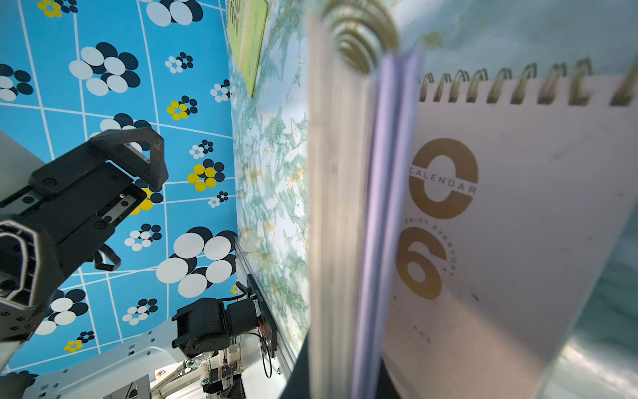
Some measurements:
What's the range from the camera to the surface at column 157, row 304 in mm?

About 671 mm

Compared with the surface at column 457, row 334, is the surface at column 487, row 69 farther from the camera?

No

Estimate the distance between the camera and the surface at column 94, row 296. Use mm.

About 587 mm

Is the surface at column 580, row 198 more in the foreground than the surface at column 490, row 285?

Yes

